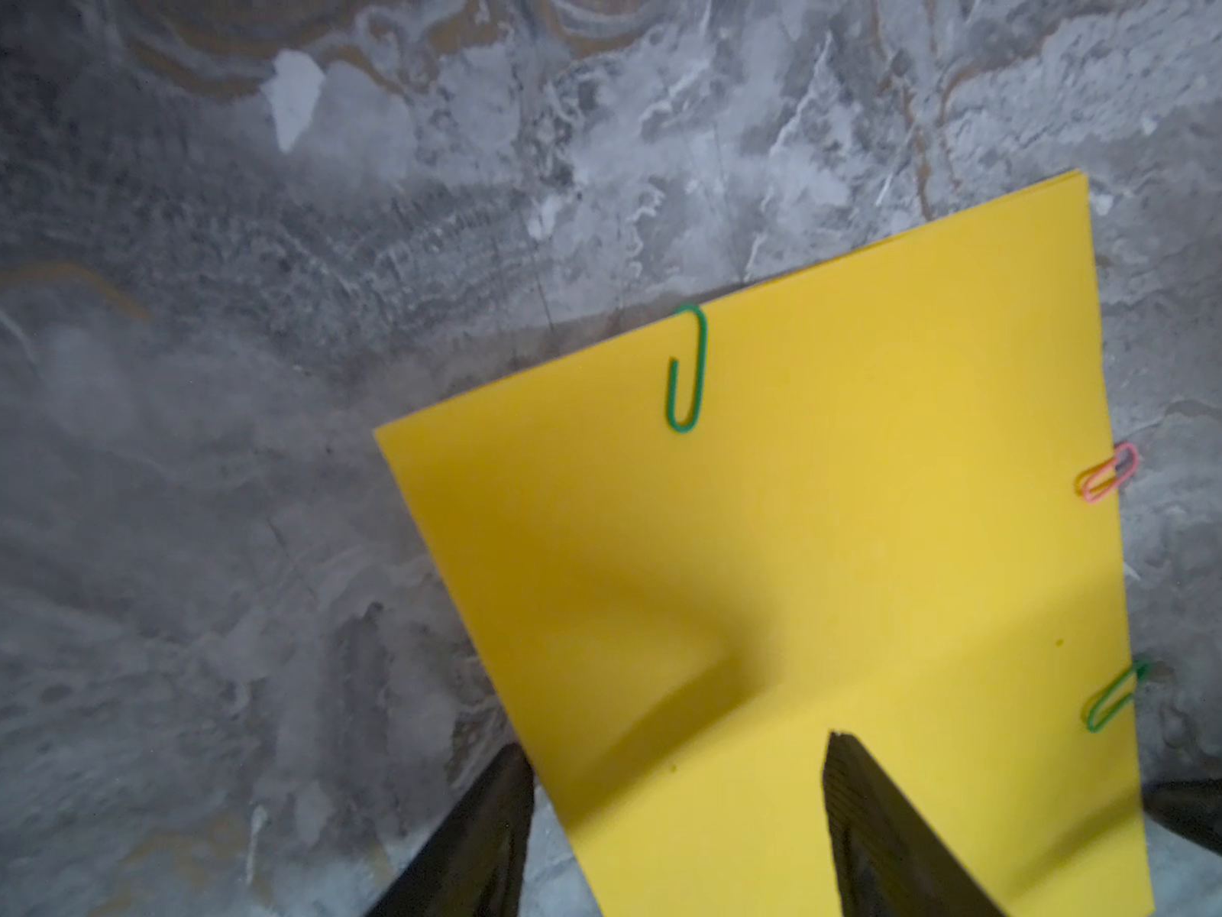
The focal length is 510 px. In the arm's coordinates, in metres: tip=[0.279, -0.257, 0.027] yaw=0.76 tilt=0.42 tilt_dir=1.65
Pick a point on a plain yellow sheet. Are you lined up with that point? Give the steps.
Plain yellow sheet: at (848, 562)
Going straight down, the gripper lands at: (666, 725)
Offset right in the image ≈ 0.040 m
Offset up in the image ≈ 0.029 m
Image right, in the arm's axes = (cos(yaw), sin(yaw)) = (cos(0.76), sin(0.76)) = (0.725, 0.689)
Image up, in the arm's axes = (-sin(yaw), cos(yaw)) = (-0.689, 0.725)
Move = offset right × image right + offset up × image up = 0.040 × (0.725, 0.689) + 0.029 × (-0.689, 0.725) = (0.009, 0.049) m
Goal = tip + move = (0.279, -0.257) + (0.009, 0.049) = (0.288, -0.208) m
Length of the move = √(0.009² + 0.049²) = 0.050 m
Lined up (within 0.02 m)? 0.050 ≥ 0.02, so no
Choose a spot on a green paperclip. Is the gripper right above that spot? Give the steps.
Green paperclip: at (690, 307)
Going straight down, the gripper lands at: (666, 725)
Offset right in the image ≈ 0.004 m
Offset up in the image ≈ 0.077 m
Image right, in the arm's axes = (cos(yaw), sin(yaw)) = (cos(0.76), sin(0.76)) = (0.725, 0.689)
Image up, in the arm's axes = (-sin(yaw), cos(yaw)) = (-0.689, 0.725)
Move = offset right × image right + offset up × image up = 0.004 × (0.725, 0.689) + 0.077 × (-0.689, 0.725) = (-0.050, 0.059) m
Goal = tip + move = (0.279, -0.257) + (-0.050, 0.059) = (0.229, -0.198) m
Length of the move = √((-0.050)² + 0.059²) = 0.077 m
Lined up (within 0.02 m)? 0.077 ≥ 0.02, so no
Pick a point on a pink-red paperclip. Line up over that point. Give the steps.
Pink-red paperclip: at (1097, 485)
Going straight down, the gripper lands at: (666, 725)
Offset right in the image ≈ 0.110 m
Offset up in the image ≈ 0.042 m
Image right, in the arm's axes = (cos(yaw), sin(yaw)) = (cos(0.76), sin(0.76)) = (0.725, 0.689)
Image up, in the arm's axes = (-sin(yaw), cos(yaw)) = (-0.689, 0.725)
Move = offset right × image right + offset up × image up = 0.110 × (0.725, 0.689) + 0.042 × (-0.689, 0.725) = (0.051, 0.106) m
Goal = tip + move = (0.279, -0.257) + (0.051, 0.106) = (0.330, -0.151) m
Length of the move = √(0.051² + 0.106²) = 0.118 m
Lined up before moving (within 0.02 m)? 0.118 ≥ 0.02, so no
